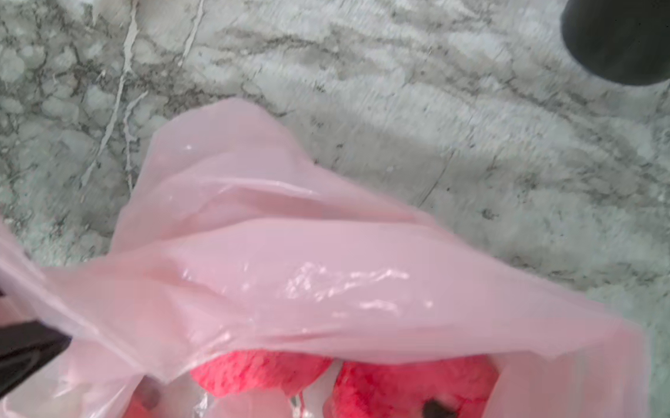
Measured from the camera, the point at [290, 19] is 31.4 centimetres away.
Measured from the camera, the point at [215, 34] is 31.6 centimetres away.
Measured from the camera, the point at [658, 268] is 22.3 centimetres away.
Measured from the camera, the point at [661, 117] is 25.5 centimetres away.
